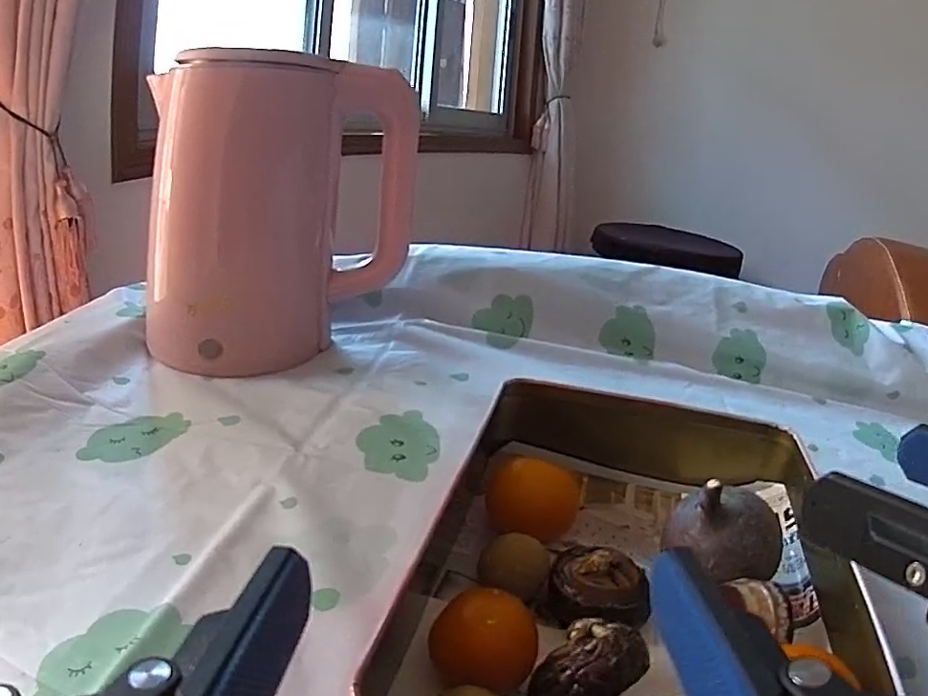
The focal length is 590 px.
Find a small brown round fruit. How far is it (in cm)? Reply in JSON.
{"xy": [513, 563], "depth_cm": 20.1}
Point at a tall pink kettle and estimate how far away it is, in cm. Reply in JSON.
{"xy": [243, 287], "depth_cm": 34.8}
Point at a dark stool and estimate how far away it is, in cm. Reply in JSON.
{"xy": [619, 240], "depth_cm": 204.0}
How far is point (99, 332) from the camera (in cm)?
35.9
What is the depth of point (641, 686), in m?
0.175
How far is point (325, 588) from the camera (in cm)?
20.7
